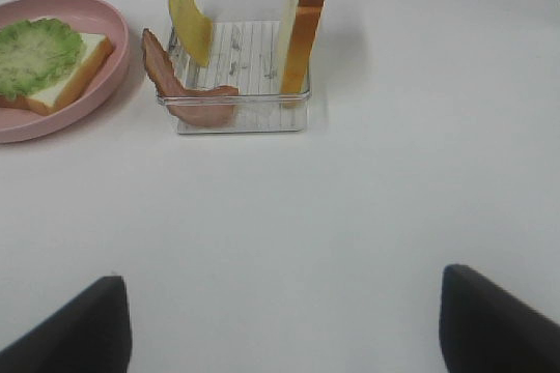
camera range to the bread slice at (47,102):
479 mm.
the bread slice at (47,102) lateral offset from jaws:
205 mm to the left.
